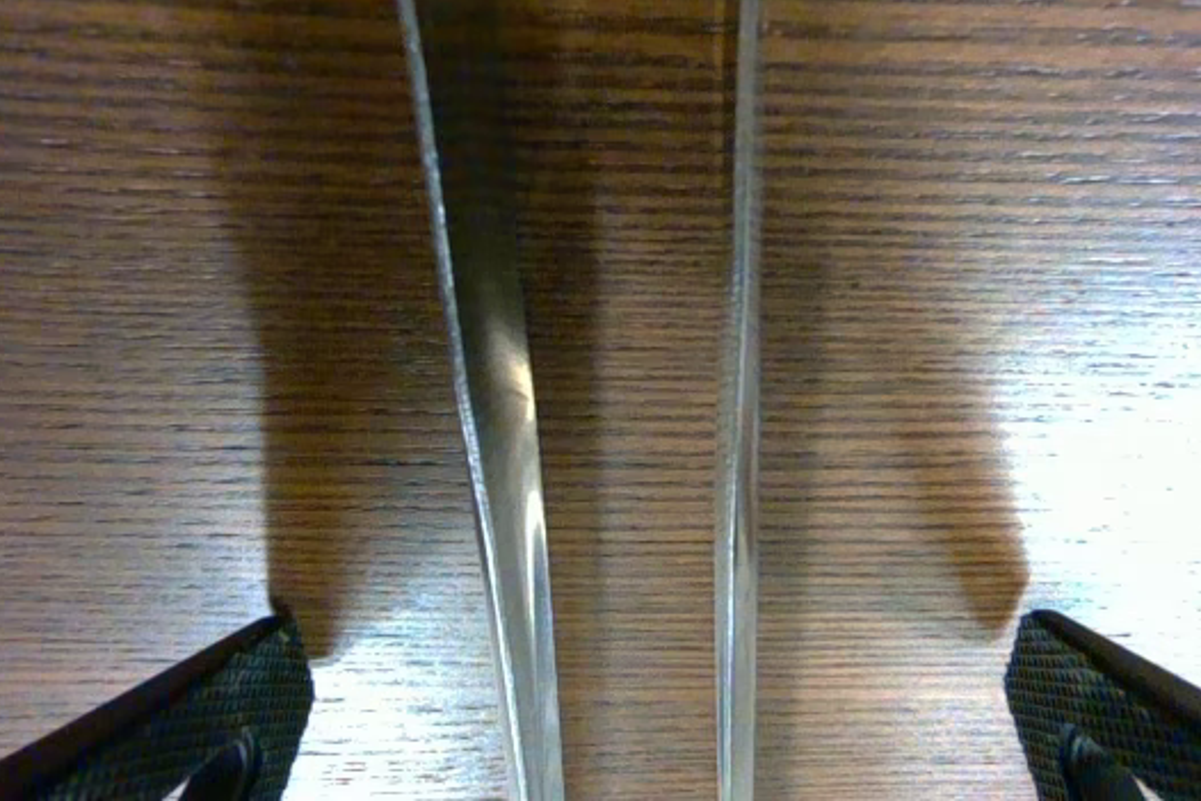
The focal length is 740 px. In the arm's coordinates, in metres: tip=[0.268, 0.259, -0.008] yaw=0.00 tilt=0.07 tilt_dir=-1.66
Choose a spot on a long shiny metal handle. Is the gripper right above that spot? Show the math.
Long shiny metal handle: pixel (533, 724)
Where the gripper would land: (658, 633)
Gap right in the image ≈ -0.018 m
Gap up in the image ≈ -0.019 m
Image right, in the arm's axes = (cos(yaw), sin(yaw)) = (cos(0.00), sin(0.00)) = (1.000, 0.000)
Image up, in the arm's axes = (-sin(yaw), cos(yaw)) = (0.000, 1.000)
Move = gap right · image right + gap up · image up = -0.018 · (1.000, 0.000) + (-0.019) · (0.000, 1.000) = (-0.018, -0.019) m
Goal = tip + move = (0.268, 0.259) + (-0.018, -0.019) = (0.250, 0.240) m
Distance to move = √((-0.018)² + (-0.019)²) = 0.026 m
Lined up (within 0.02 m)? 0.026 ≥ 0.02, so no
